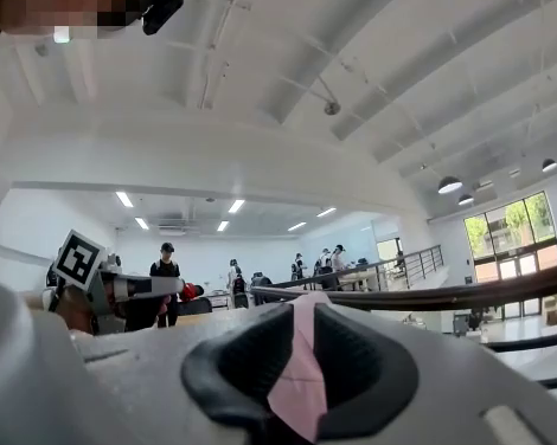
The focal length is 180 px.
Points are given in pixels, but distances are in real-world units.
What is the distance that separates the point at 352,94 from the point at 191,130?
2703 millimetres

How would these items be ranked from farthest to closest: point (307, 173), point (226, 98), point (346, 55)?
point (307, 173), point (226, 98), point (346, 55)

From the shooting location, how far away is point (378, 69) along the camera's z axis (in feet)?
6.586

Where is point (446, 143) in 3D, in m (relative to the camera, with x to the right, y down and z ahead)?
(4.611, -2.206, 3.420)

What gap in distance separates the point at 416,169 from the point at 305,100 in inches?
175.15

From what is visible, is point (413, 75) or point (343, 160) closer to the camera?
point (413, 75)

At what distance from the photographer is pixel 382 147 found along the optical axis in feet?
13.307

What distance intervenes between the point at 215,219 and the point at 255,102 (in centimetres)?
545.4

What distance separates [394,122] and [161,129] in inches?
171.78

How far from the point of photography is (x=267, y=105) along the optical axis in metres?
2.717

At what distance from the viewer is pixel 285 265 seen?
7.487 m

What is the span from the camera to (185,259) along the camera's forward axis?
258.99 inches

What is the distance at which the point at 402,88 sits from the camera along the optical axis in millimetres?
2188

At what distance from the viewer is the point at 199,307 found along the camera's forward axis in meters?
2.343

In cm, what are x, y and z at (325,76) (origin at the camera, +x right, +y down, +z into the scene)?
(63.8, -219.4, 213.5)

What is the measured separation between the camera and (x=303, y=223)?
6707 mm

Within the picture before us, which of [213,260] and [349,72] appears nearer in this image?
[349,72]

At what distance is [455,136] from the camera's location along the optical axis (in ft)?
10.111

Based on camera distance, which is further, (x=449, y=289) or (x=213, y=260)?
(x=213, y=260)

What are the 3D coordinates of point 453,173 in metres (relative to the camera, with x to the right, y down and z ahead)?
(6.095, -1.717, 4.395)

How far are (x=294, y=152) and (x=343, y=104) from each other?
129.4cm

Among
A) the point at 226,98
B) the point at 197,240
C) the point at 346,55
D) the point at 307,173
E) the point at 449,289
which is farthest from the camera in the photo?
the point at 197,240

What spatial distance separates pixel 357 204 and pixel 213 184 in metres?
2.860
